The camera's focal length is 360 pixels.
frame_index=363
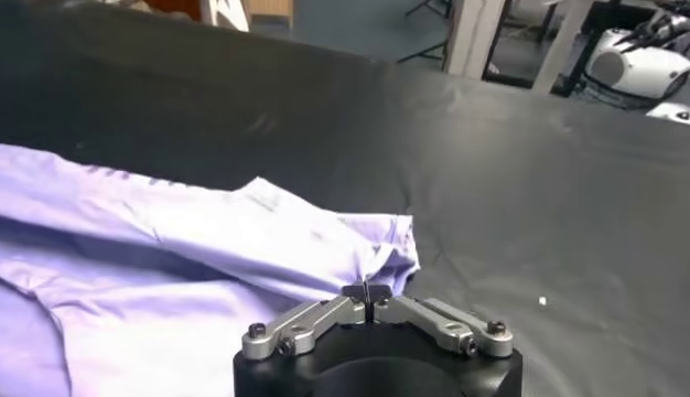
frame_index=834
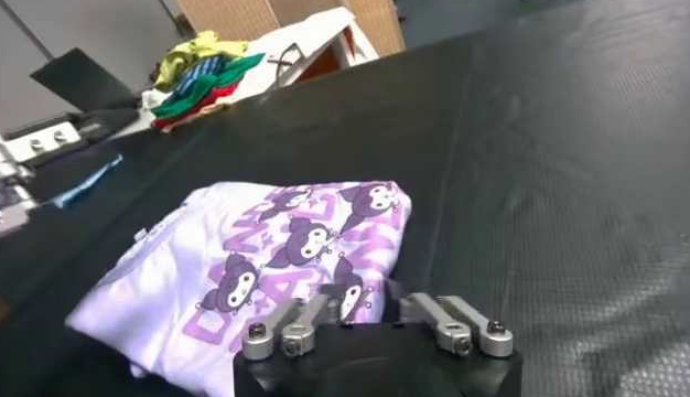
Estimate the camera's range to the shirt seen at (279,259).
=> Estimated at 256 mm.
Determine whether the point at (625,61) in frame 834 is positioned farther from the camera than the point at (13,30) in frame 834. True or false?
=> False.
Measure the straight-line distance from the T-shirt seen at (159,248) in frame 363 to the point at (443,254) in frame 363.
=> Just about 223 mm.
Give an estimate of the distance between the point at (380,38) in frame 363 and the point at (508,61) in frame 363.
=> Approximately 936 mm.
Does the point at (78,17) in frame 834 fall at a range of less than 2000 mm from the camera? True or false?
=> False.
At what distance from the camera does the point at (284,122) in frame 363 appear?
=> Looks like 428 mm.
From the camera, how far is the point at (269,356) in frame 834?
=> 147 mm, roughly.
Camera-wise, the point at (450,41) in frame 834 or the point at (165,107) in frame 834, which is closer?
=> Looks like the point at (450,41) in frame 834.
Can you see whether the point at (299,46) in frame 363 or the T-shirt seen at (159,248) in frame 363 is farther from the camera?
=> Farther: the point at (299,46) in frame 363
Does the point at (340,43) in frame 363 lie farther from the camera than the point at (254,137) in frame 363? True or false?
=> True.
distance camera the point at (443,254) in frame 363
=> The point at (443,254) in frame 363 sits about 307 mm away.
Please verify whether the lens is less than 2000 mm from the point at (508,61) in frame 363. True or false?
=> False.
